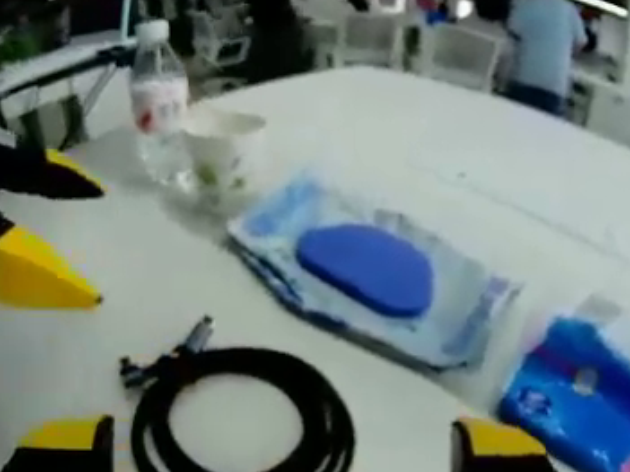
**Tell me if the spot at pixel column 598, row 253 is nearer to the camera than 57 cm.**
Yes.

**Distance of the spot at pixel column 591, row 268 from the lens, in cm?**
Its depth is about 29.4 cm.

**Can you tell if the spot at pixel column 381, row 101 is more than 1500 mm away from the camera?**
No.

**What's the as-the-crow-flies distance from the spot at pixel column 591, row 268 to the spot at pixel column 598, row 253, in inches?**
It's about 1.4 in.

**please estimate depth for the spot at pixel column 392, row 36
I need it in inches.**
It's 126.5 in away.

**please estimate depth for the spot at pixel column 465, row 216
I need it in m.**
That's 0.355 m.

